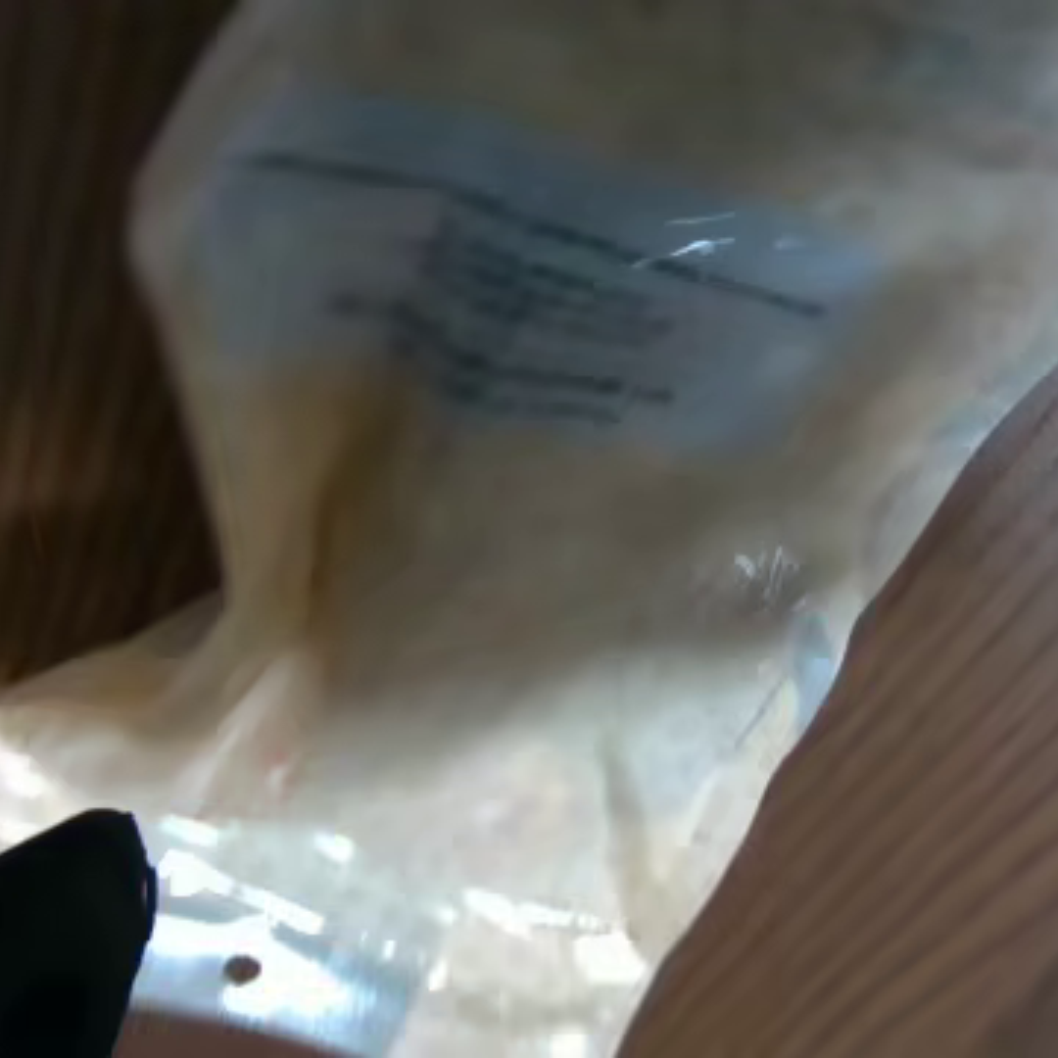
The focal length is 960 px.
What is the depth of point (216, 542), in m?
0.21
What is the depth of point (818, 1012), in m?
0.20
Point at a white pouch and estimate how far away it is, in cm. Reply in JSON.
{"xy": [624, 274], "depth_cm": 15.0}
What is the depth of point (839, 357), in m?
0.15
